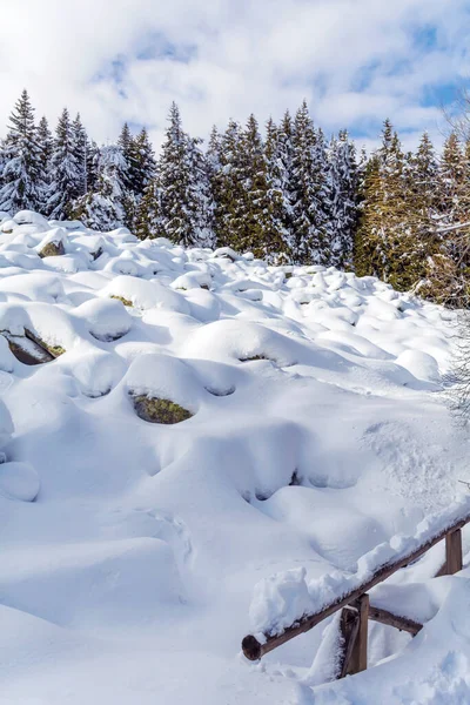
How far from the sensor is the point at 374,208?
4.55 metres

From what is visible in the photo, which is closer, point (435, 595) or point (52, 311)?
point (435, 595)

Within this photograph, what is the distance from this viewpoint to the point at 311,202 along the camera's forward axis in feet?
94.1

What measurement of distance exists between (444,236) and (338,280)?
48.6 feet

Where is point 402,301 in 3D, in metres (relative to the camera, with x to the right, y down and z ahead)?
(6.50, -1.98, 18.77)

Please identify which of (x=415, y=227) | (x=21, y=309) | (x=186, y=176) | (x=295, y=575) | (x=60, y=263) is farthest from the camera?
(x=186, y=176)

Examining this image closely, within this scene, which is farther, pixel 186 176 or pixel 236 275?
pixel 186 176

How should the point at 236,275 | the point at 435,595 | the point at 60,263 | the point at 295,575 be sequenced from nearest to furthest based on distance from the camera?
the point at 295,575, the point at 435,595, the point at 60,263, the point at 236,275

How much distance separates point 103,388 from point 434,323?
13.1 meters

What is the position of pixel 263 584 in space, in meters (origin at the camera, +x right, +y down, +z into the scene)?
(0.14, 1.12, 2.34)

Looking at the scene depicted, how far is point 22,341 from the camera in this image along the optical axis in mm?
7891

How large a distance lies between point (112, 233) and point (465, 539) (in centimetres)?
1798

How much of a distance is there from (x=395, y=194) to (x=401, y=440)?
3.21 meters

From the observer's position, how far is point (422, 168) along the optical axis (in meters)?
4.60

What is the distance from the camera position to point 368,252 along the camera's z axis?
1116 inches

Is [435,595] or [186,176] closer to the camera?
[435,595]

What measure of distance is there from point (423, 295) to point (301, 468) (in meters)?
17.2

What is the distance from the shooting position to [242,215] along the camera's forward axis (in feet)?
95.8

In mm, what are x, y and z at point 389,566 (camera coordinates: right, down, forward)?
(907, 1258, 2836)

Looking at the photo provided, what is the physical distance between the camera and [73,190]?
3341 centimetres

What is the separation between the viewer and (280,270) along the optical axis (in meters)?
20.2

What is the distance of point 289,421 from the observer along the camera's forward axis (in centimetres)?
628

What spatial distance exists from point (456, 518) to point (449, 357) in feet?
30.7
